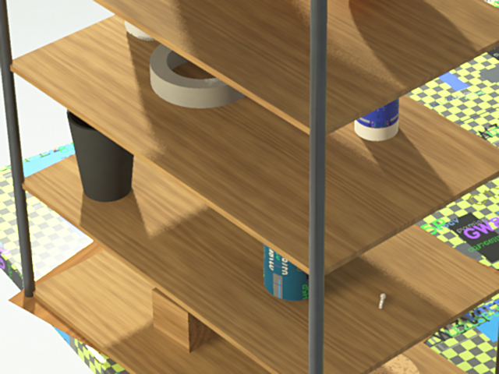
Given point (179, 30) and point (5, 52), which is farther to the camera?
point (5, 52)

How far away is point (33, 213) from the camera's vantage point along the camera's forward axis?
94.11 inches

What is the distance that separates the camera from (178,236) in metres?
2.080

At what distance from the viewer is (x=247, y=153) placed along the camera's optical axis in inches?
76.06

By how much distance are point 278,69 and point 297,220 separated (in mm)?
158

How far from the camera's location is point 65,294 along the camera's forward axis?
224.9 centimetres

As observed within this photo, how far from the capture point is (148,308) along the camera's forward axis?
7.304 ft

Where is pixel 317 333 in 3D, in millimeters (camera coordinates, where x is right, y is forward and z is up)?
(63, 1808, -136)

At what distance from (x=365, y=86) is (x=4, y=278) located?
171.0 centimetres

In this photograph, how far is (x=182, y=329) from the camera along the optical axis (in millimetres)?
2151

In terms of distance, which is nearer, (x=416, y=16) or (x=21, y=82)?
(x=416, y=16)

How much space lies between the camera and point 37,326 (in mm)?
3247

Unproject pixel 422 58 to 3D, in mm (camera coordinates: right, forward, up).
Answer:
(158, 1780, 117)

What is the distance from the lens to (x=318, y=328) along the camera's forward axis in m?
1.805

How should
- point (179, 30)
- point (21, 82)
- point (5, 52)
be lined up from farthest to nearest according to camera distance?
1. point (21, 82)
2. point (5, 52)
3. point (179, 30)

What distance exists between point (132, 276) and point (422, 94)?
53.7 cm

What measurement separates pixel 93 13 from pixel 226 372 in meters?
2.034

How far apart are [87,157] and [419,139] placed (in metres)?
0.373

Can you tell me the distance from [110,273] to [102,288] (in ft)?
0.098

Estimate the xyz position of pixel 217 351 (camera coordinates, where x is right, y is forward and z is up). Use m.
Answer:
(-0.036, 2.164, -0.183)

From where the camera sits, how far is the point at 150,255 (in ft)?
6.741

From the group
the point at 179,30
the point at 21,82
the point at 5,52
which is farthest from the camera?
the point at 21,82
